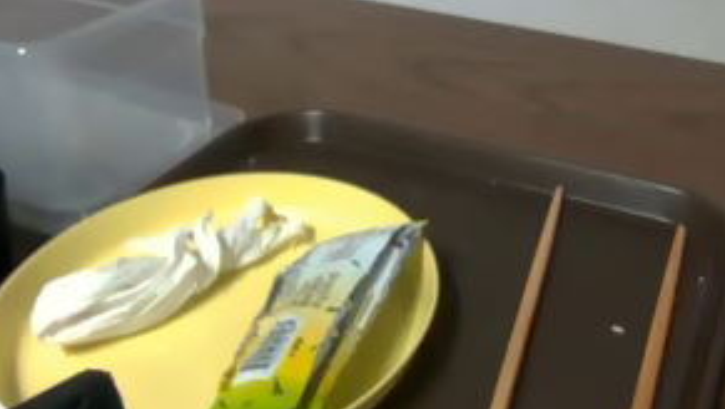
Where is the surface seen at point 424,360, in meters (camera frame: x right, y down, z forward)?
(0.027, 0.064, 0.343)

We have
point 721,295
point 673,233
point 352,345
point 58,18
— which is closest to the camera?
point 352,345

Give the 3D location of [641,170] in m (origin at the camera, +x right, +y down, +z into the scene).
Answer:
(0.164, -0.019, 0.455)

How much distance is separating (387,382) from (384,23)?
417 millimetres

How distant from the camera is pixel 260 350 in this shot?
1.026 ft

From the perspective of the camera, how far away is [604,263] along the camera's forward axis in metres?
0.38

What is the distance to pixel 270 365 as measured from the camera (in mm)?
302

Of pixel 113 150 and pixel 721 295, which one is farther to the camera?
pixel 113 150

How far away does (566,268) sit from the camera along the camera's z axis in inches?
14.98

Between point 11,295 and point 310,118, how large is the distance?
0.641 ft

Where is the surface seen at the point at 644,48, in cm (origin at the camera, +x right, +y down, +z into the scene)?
(21.8, -12.0, 59.5)

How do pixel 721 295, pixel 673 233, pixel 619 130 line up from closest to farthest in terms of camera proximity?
pixel 721 295
pixel 673 233
pixel 619 130

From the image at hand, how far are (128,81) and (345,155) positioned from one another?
123mm

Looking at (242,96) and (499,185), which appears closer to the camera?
(499,185)

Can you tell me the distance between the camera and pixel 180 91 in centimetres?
47.9

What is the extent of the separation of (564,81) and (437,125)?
11.2 cm

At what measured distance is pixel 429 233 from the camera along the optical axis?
0.41 metres

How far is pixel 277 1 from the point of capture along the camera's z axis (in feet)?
2.37

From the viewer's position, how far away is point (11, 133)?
1.391 feet

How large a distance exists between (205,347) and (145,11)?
176 millimetres

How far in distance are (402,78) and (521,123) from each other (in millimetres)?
107

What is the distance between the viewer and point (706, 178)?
0.44 m

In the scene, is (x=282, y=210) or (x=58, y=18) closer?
(x=282, y=210)
